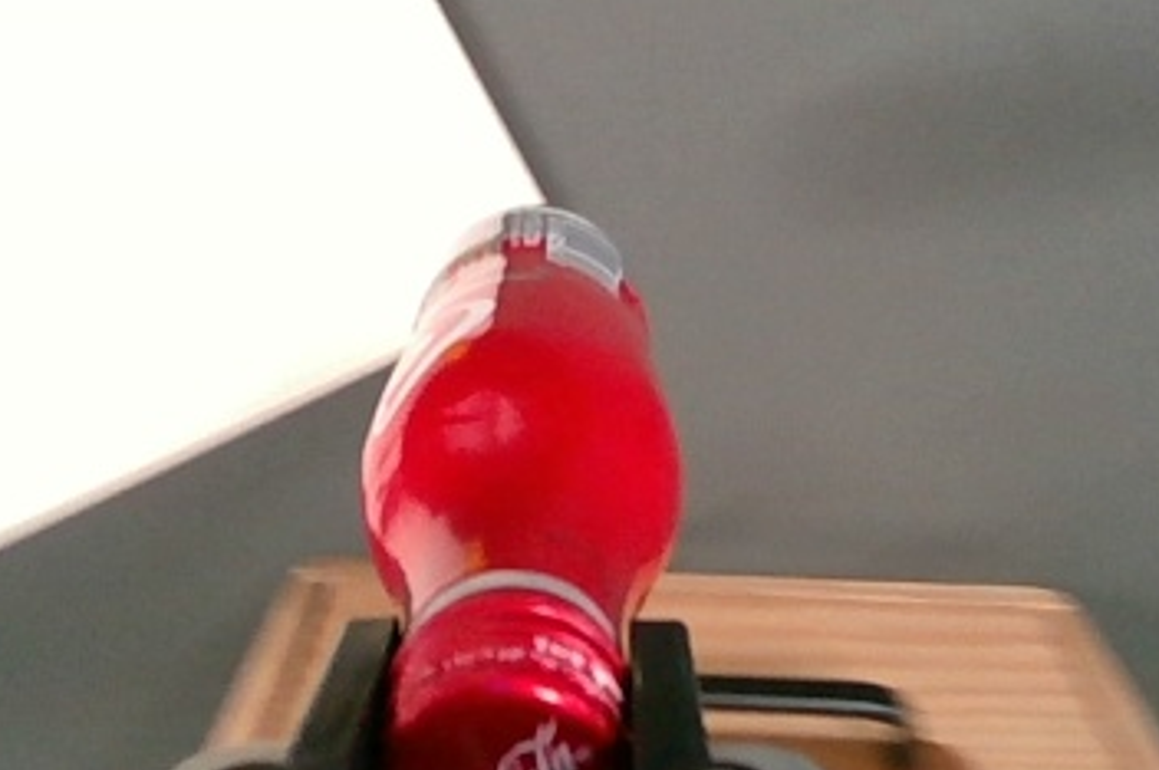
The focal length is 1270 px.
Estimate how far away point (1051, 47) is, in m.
0.473
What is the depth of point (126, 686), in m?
0.566
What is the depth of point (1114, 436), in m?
0.523
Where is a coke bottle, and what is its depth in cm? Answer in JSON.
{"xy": [521, 475], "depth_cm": 16.9}
